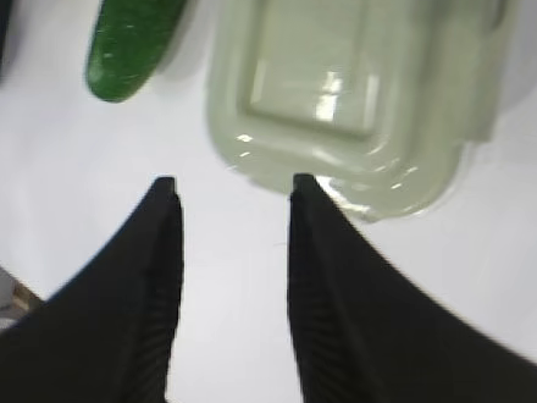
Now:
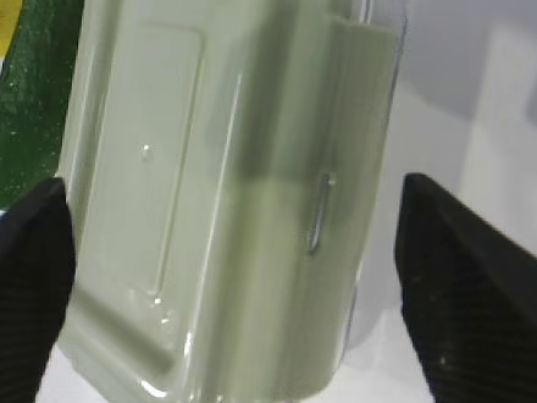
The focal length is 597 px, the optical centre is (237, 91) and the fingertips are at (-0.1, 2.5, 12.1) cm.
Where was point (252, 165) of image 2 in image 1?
out of view
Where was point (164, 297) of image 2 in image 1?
[356, 89]
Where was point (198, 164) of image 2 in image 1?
out of view
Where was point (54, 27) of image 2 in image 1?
out of view
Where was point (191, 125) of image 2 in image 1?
out of view
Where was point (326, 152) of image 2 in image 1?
out of view
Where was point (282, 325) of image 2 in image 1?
[471, 87]
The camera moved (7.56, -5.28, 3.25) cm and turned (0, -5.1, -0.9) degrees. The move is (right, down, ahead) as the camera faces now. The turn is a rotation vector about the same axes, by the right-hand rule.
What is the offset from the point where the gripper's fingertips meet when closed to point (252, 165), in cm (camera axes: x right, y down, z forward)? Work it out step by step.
In image 1: out of view, so can't triangulate
Depth by eye: about 14.5 cm
Right of the camera = (x - centre x) * depth / focal length = (252 - 237) * 14.5 / 597 = 0.4 cm
Down from the camera = (y - centre y) * depth / focal length = (165 - 91) * 14.5 / 597 = 1.8 cm
From the fingertips = (right, down, depth) - fingertips = (0.4, 1.8, 14.5) - (-0.1, 2.5, 12.1) = (0.5, -0.7, 2.4) cm
Would the fingertips close on that exact spot? no
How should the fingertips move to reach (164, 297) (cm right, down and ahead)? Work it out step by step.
In image 1: (356, 89)
Lens distortion: small
Corrected for the turn = (356, 89) rotated by (0, 5.1, 0.9) degrees = (412, 91)
Disparity in x = 412 - 164 = 248 px
Pixels from centre = 412 - 237 = 175 px
Depth = (focal length * move right - pixels from centre * move ahead) / disparity = (597 * 7.56 - 175 * 3.25) / 248 = (4513.32 - 568.75) / 248 = 3944.57 / 248 = 15.9 cm
Right of the camera = (x - centre x) * depth / focal length = (164 - 237) * 15.9 / 597 = -1.9 cm
Down from the camera = (y - centre y) * depth / focal length = (297 - 91) * 15.9 / 597 = 5.5 cm
From the fingertips = (right, down, depth) - fingertips = (-1.9, 5.5, 15.9) - (-0.1, 2.5, 12.1) = (-1.8, 3.0, 3.8) cm
Would the fingertips close on that exact spot? no
